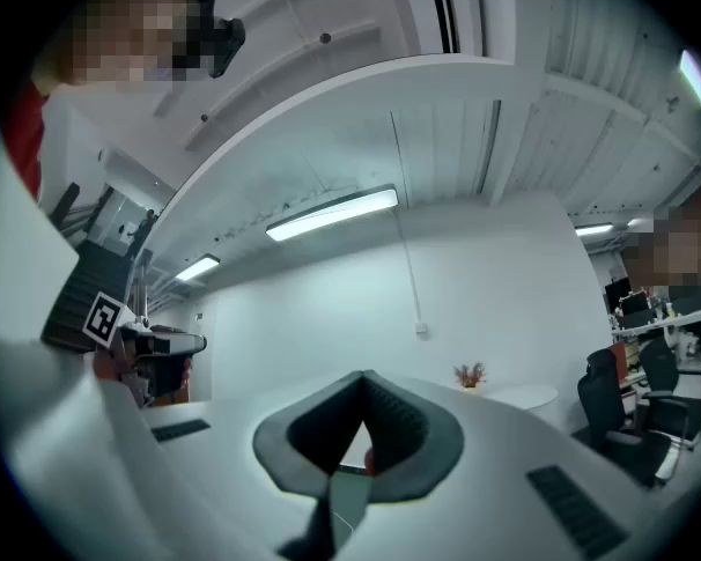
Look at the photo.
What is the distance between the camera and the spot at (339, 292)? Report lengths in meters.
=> Roughly 1.8 m
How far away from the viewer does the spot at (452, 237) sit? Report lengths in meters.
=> Roughly 1.5 m
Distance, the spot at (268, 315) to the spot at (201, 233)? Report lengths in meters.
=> Roughly 1.4 m
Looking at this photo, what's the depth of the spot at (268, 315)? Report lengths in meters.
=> Roughly 2.1 m
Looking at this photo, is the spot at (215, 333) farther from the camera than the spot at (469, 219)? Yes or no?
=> Yes
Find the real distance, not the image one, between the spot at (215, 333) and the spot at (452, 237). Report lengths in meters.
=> Roughly 3.6 m
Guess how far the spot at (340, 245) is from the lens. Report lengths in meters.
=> Roughly 2.0 m
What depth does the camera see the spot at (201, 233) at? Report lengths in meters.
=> Roughly 1.9 m
